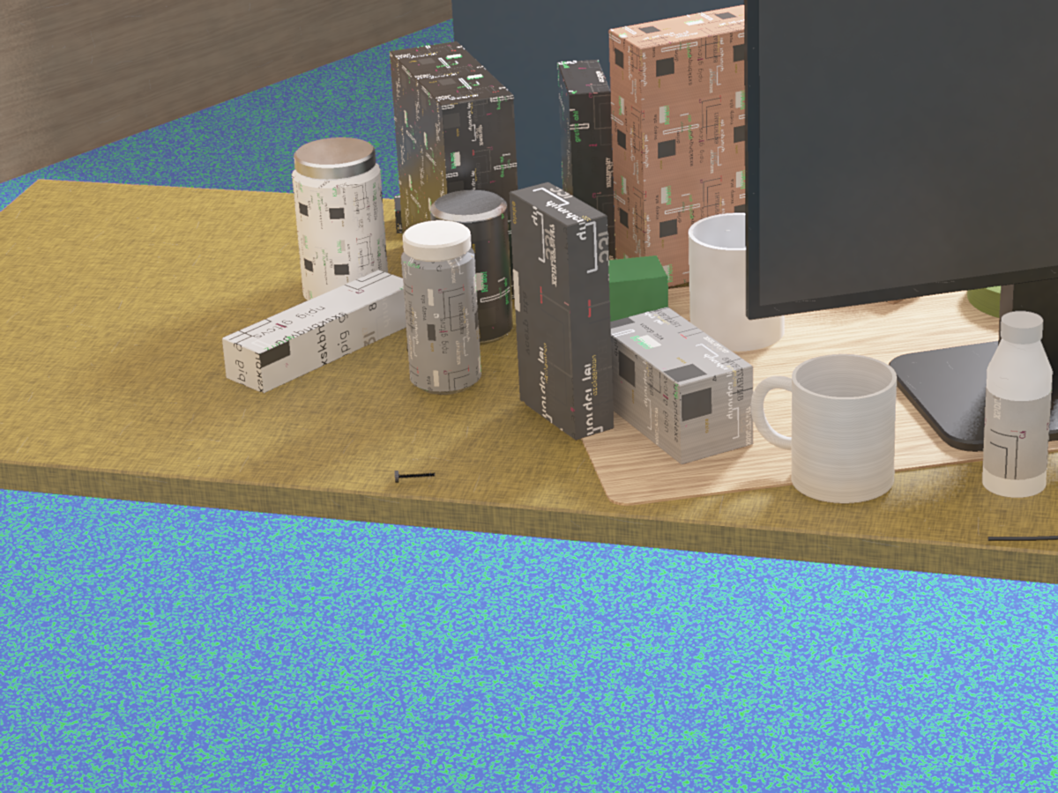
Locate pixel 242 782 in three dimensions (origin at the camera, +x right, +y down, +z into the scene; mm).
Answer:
(-306, 413, 2624)

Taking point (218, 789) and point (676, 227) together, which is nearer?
point (676, 227)

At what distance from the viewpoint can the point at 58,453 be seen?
1.986 m

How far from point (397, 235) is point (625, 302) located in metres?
0.311

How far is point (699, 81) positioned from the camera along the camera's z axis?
84.73 inches

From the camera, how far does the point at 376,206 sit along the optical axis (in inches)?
86.13

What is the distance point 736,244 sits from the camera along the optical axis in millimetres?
2137

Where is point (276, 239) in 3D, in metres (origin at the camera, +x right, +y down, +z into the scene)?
(-0.244, -0.152, 2.374)

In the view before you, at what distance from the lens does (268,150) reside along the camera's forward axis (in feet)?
14.314

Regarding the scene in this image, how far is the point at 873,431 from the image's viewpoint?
1828 mm

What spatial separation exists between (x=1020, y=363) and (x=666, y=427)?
284 millimetres

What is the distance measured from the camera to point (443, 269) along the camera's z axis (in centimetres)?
199.5

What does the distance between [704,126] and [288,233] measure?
0.450 meters

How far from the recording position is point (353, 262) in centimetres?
219.0

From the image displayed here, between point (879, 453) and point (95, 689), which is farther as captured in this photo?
point (95, 689)

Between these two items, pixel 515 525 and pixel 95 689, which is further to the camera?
pixel 95 689

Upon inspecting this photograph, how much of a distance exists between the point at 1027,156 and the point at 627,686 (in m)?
1.036
